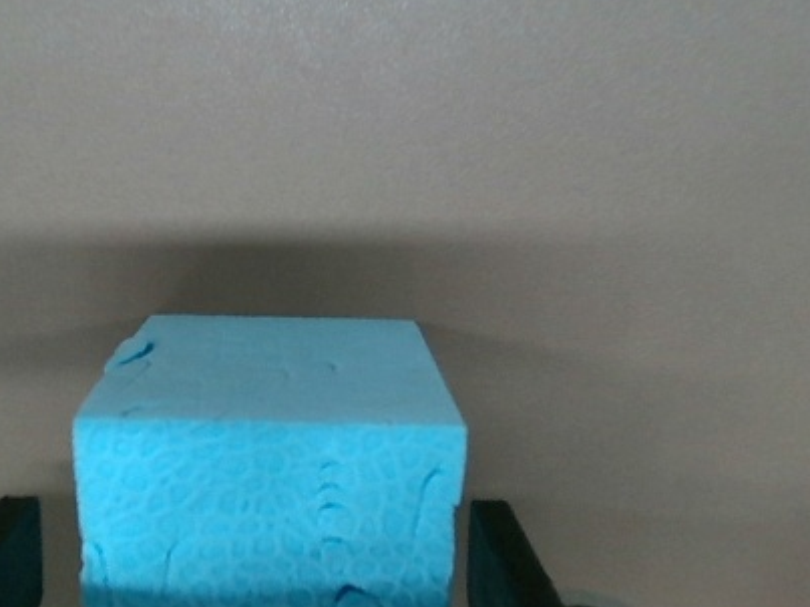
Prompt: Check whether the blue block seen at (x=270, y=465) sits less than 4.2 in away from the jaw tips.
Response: yes

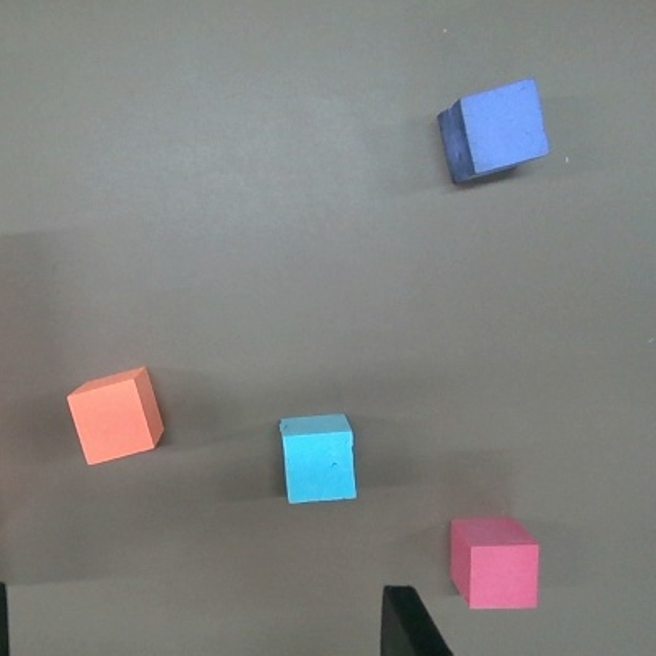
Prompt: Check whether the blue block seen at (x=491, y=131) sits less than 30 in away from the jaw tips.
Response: yes

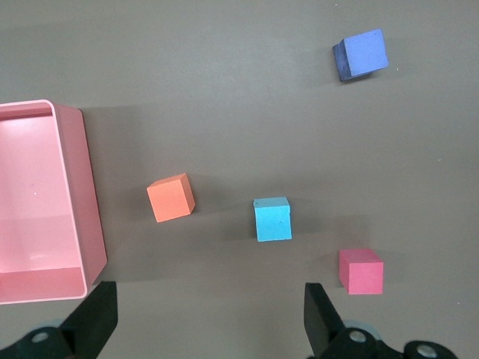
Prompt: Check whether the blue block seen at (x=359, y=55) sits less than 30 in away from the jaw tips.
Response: yes

